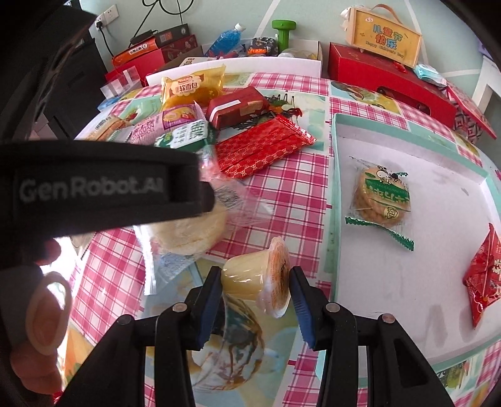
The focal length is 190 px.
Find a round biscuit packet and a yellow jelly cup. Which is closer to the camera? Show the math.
Round biscuit packet: pixel (380, 197), depth ≈ 12.4 cm
Yellow jelly cup: pixel (250, 279), depth ≈ 10.0 cm
Comparison: 10.0 < 12.4
Answer: yellow jelly cup
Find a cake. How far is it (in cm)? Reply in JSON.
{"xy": [194, 231], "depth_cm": 11.8}
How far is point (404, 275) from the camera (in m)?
0.114
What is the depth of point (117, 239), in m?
0.156
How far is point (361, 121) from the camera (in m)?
0.166
